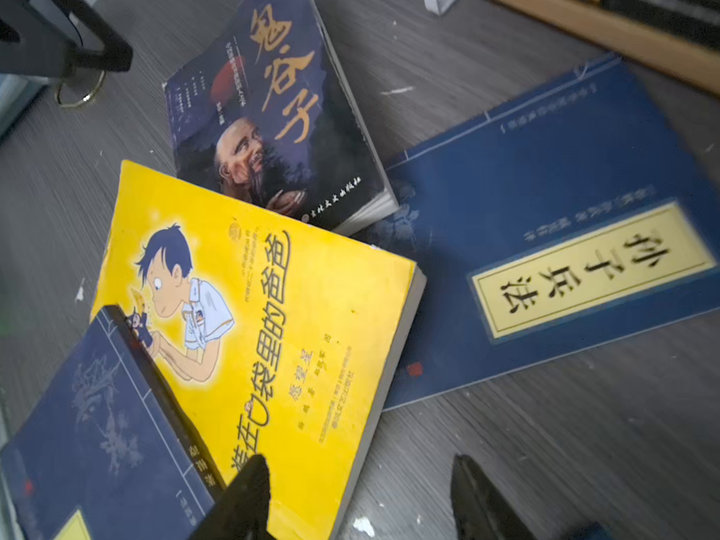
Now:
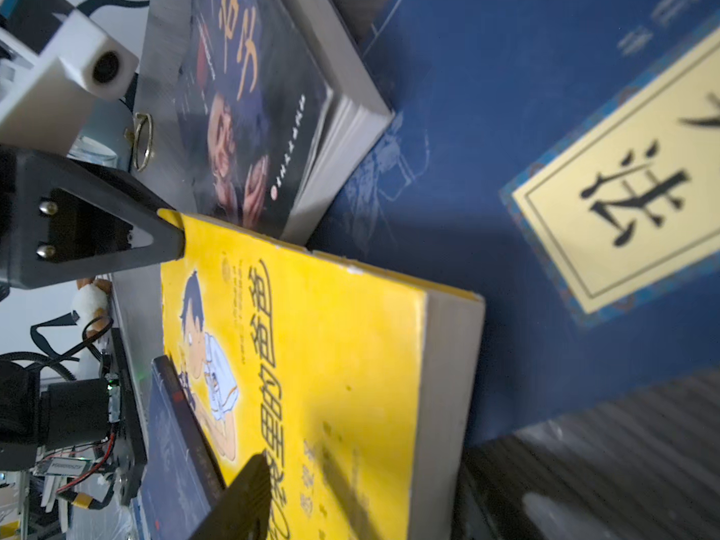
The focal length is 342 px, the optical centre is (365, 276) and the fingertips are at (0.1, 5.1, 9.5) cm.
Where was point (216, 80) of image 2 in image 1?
[245, 108]
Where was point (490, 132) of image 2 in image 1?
[465, 244]
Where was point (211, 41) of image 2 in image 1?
[247, 76]
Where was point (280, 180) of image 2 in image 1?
[315, 213]
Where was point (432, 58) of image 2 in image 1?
[437, 193]
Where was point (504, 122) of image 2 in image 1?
[473, 242]
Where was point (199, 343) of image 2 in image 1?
[177, 287]
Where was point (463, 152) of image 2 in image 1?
[450, 247]
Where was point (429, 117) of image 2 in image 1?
[433, 221]
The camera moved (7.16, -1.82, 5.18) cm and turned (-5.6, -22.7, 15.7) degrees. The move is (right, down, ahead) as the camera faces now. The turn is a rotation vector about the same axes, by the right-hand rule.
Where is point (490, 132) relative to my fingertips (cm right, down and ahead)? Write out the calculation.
Match in image 1: (465, 244)
Lens distortion: small
Corrected for the turn = (465, 244) rotated by (5.6, 22.7, -15.7) degrees = (622, 144)
Disparity in x = 622 - 490 = 132 px
Pixels from centre = 622 - 365 = 257 px
Depth = (focal length × move right - pixels from centre × move ahead) / disparity = (342 × 7.16 - 257 × 5.18) / 132 = (2448.72 - 1331.26) / 132 = 1117.46 / 132 = 8.5 cm
Right of the camera ≈ 3.1 cm
Down from the camera ≈ -3.3 cm
Offset = (right, down, depth) - fingertips = (3.1, -3.3, 8.5) - (0.1, 5.1, 9.5) = (3.0, -8.4, -1.0) cm
Between the fingers? no
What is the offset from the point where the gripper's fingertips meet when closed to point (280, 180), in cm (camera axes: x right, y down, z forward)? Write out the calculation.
Match in image 1: (315, 213)
Lens distortion: small
Corrected for the turn = (315, 213) rotated by (5.6, 22.7, -15.7) degrees = (431, 174)
Disparity in x = 431 - 280 = 151 px
Pixels from centre = 431 - 365 = 66 px
Depth = (focal length × move right - pixels from centre × move ahead) / disparity = (342 × 7.16 - 66 × 5.18) / 151 = (2448.72 - 341.88) / 151 = 2106.84 / 151 = 14.0 cm
Right of the camera ≈ -3.5 cm
Down from the camera ≈ -3.7 cm
Offset = (right, down, depth) - fingertips = (-3.5, -3.7, 14.0) - (0.1, 5.1, 9.5) = (-3.6, -8.8, 4.5) cm
Between the fingers? no
